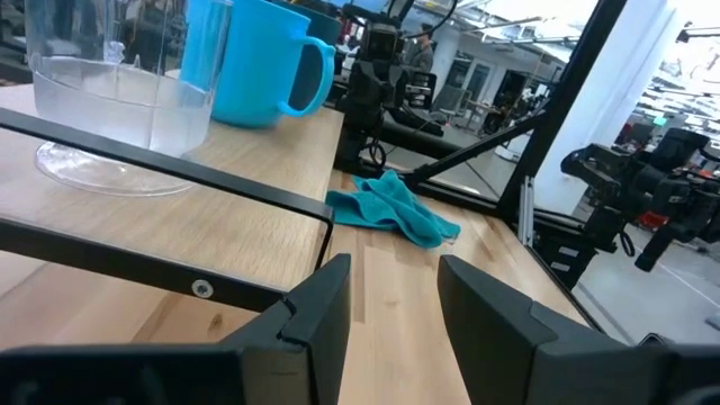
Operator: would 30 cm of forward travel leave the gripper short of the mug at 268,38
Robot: No
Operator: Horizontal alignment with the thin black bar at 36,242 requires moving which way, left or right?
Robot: From what I can see, left.
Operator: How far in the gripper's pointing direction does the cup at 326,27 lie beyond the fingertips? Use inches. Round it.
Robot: Something like 14 in.
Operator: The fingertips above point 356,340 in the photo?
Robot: Yes.
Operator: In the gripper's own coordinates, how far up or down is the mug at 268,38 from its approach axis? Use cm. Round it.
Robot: The gripper should go 8 cm up.
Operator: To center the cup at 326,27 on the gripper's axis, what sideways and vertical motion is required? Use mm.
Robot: It's 51 mm to the left and 105 mm up in the gripper's frame.
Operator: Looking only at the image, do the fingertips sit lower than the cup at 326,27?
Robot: Yes.
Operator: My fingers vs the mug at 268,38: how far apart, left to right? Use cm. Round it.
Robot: From here, 8 cm to the left.
